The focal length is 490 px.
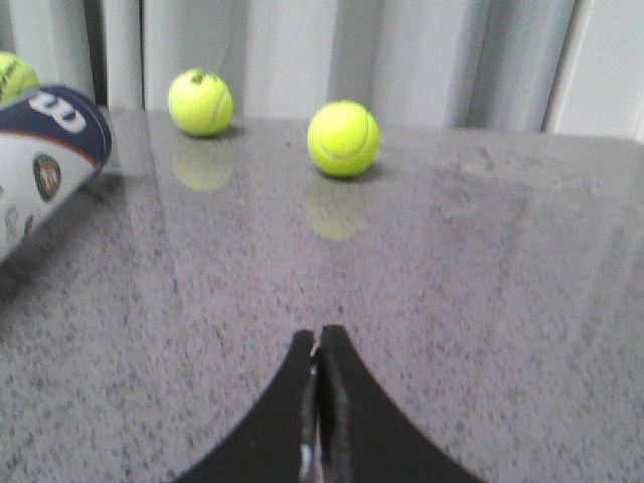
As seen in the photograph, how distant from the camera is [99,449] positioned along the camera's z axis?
18.6 cm

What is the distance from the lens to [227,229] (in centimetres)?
35.1

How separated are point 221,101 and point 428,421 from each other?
0.409 meters

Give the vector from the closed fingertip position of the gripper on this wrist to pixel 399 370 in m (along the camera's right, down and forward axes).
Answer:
(0.035, 0.035, 0.118)

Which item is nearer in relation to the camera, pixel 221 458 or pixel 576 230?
pixel 221 458

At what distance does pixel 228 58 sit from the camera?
0.625 m

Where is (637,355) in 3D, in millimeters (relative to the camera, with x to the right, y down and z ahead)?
(165, 65, 259)

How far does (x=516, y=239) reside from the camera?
1.222 ft

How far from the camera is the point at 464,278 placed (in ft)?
1.038

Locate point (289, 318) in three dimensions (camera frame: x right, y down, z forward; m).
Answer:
(-0.016, 0.047, 0.264)

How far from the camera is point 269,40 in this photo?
2.019ft

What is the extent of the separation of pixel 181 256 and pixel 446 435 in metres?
0.191

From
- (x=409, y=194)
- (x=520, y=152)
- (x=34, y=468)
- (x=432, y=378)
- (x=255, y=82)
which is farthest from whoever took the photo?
(x=255, y=82)

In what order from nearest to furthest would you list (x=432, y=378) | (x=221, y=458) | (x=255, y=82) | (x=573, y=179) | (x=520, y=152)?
(x=221, y=458)
(x=432, y=378)
(x=573, y=179)
(x=520, y=152)
(x=255, y=82)

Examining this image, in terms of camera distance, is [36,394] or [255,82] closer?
[36,394]

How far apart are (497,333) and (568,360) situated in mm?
35

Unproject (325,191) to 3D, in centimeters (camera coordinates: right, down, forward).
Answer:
(0.6, -3.3, 43.0)

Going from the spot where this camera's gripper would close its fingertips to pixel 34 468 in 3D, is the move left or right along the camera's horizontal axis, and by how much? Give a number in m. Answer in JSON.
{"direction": "left", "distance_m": 0.104}

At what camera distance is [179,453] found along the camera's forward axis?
0.614 feet

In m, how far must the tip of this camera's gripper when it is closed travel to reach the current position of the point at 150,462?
0.107

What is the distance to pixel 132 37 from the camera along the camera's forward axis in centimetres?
59.2

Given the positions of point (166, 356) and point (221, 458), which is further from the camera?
point (166, 356)

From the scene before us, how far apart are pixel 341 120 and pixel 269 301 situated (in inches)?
8.33

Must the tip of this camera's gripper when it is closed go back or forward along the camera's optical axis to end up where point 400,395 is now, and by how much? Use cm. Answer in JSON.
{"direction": "forward", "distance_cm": 10.4}

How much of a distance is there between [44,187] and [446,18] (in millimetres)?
503

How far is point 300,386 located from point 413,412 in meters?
0.144

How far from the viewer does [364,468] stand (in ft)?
0.207
